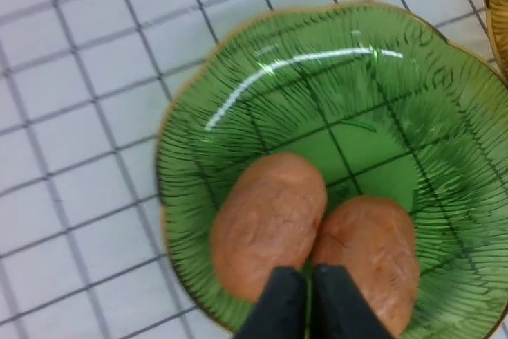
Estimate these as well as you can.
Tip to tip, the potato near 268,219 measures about 9.0 cm.
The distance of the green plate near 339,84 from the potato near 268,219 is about 13.5 cm.
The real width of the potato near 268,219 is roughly 5.9 cm.
